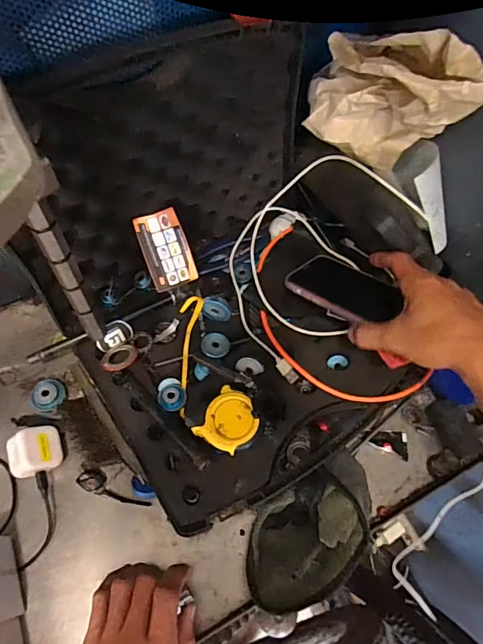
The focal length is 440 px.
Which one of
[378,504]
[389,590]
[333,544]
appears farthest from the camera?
[389,590]

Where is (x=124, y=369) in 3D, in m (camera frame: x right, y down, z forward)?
(-0.125, 0.051, 0.470)

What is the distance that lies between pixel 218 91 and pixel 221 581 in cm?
47.9

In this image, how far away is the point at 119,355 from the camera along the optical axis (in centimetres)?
48.6

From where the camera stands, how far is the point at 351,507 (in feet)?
1.397

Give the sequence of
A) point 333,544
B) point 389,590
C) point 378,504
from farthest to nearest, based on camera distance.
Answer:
point 389,590
point 378,504
point 333,544

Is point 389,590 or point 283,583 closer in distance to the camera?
point 283,583

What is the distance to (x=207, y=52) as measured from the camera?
0.374 meters

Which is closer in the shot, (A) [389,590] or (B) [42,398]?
(B) [42,398]

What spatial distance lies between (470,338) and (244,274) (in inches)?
10.40

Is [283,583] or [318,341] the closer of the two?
[283,583]

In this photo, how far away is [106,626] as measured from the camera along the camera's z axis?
0.375m

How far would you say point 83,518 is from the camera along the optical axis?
1.512 feet

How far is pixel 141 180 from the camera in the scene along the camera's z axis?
1.496 feet

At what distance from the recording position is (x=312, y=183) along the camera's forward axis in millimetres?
509

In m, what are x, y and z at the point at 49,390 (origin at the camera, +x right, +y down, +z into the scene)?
(-0.217, 0.078, 0.497)

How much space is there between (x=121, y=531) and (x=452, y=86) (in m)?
0.514

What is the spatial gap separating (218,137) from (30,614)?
1.672 feet

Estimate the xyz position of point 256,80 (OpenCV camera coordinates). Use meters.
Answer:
(0.014, -0.237, 0.432)

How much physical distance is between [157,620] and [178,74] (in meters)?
0.457

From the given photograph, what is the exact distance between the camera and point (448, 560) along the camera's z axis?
36.44 inches

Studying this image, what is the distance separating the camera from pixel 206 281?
0.527m

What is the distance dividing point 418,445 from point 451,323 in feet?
0.673
